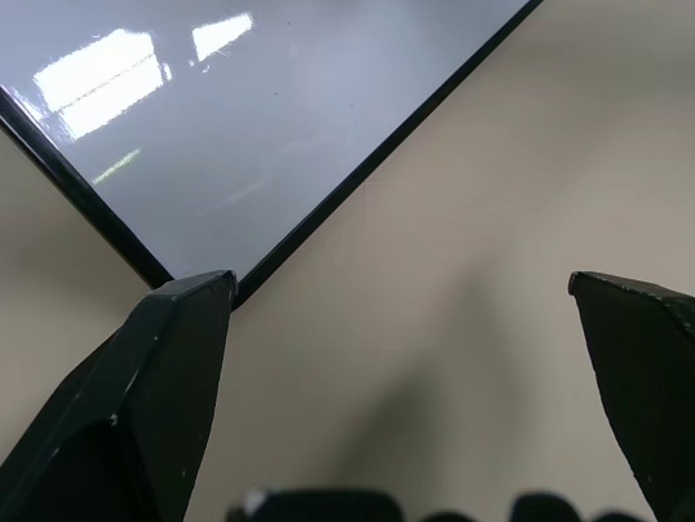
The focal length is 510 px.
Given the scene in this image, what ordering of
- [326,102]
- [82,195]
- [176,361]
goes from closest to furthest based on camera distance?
[176,361], [82,195], [326,102]

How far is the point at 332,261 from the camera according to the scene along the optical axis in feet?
0.487

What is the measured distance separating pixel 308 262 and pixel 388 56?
0.083 m

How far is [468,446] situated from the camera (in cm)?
12.2

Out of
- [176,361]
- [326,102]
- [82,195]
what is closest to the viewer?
[176,361]

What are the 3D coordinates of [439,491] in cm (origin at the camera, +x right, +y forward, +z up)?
(2.1, 11.7, -5.3)

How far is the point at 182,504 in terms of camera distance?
75 millimetres

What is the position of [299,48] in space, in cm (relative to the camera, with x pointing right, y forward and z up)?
(-1.5, 15.6, 6.6)

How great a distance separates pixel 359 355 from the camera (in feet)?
0.441

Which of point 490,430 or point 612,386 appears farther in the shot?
point 490,430

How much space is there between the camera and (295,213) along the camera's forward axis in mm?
156

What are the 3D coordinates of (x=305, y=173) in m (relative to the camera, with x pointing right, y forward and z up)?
(-0.013, 0.158, 0.027)

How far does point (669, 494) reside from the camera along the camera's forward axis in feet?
0.233

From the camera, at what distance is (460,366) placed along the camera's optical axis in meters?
0.134

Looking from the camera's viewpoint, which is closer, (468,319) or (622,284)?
(622,284)

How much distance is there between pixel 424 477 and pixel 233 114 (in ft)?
0.351

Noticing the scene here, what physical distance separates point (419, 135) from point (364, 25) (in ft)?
0.137

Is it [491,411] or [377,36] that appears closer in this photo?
[491,411]

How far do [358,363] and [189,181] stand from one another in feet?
0.212

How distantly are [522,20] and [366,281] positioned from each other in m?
0.160

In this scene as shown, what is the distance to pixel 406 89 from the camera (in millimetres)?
184

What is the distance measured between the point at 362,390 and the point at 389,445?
15mm

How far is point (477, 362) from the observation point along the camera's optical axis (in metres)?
0.134
